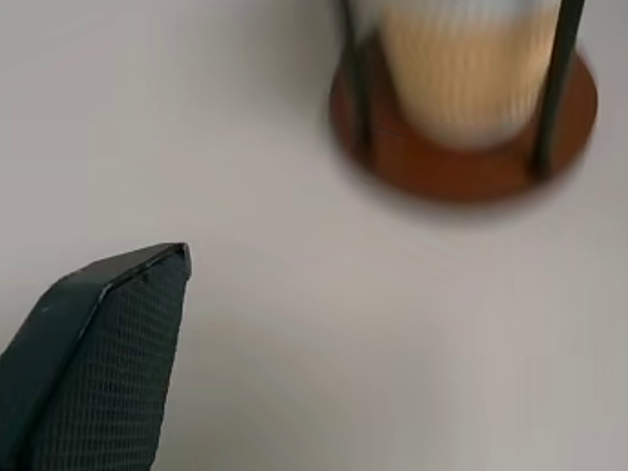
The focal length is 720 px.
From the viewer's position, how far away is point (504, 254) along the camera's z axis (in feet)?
0.826

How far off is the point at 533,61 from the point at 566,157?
0.049m

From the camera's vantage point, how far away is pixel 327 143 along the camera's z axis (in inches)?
11.20

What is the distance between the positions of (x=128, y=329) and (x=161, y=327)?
1.3cm

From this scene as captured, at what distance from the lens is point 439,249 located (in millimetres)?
256

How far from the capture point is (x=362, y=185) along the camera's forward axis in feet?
0.900

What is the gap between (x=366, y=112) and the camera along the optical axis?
0.268m

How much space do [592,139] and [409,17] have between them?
9.9cm

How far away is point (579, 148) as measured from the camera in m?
0.261

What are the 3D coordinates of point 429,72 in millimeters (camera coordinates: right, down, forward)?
(38, -54, 233)

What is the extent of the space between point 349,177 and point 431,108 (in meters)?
0.044

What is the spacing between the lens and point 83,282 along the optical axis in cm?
8.0

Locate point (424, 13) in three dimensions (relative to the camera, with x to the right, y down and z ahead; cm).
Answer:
(3.3, -6.6, 21.1)

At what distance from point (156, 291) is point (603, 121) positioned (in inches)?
9.09

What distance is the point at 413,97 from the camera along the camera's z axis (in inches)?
9.95

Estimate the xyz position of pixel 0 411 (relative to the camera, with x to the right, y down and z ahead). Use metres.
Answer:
(-0.027, 0.015, 0.063)

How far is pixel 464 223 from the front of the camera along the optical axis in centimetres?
26.1
